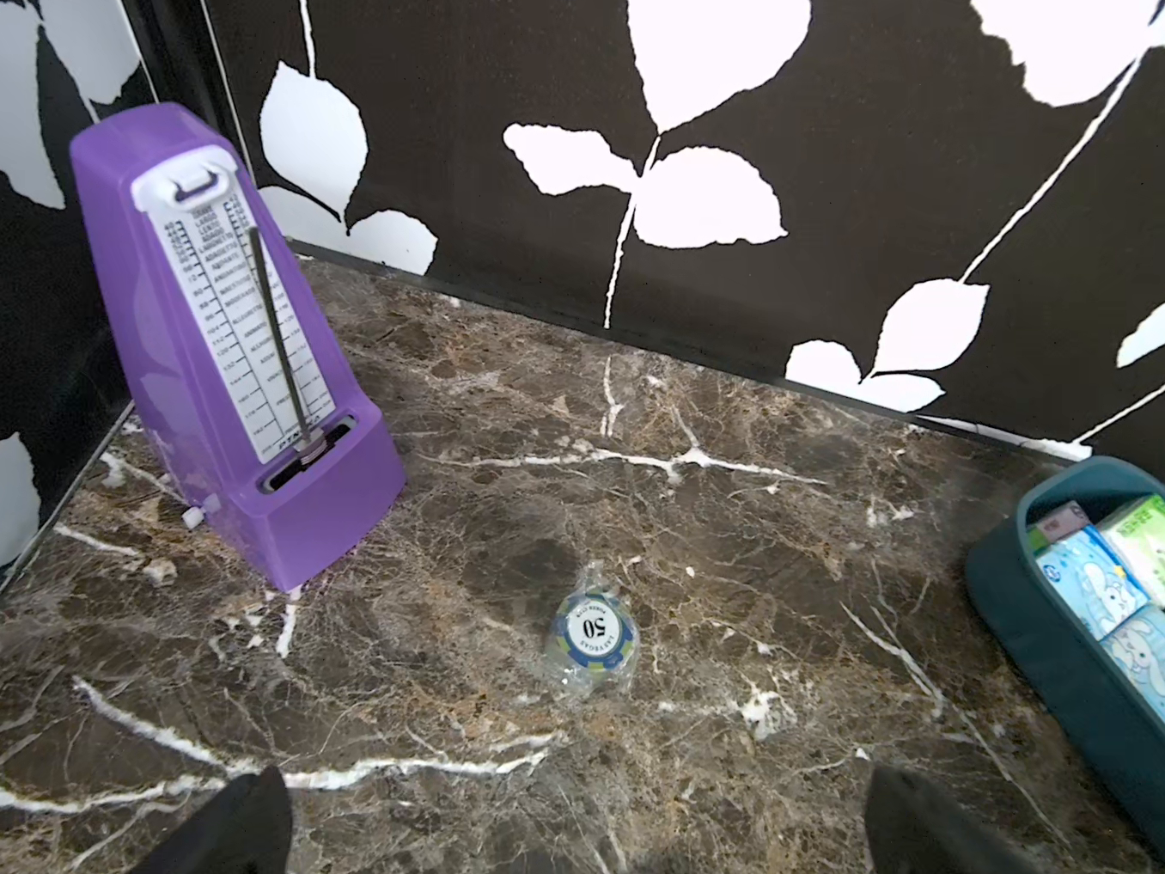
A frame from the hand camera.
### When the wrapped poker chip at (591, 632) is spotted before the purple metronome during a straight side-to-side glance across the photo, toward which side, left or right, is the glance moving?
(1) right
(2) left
2

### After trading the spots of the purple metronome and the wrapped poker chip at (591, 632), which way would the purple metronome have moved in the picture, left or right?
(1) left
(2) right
2

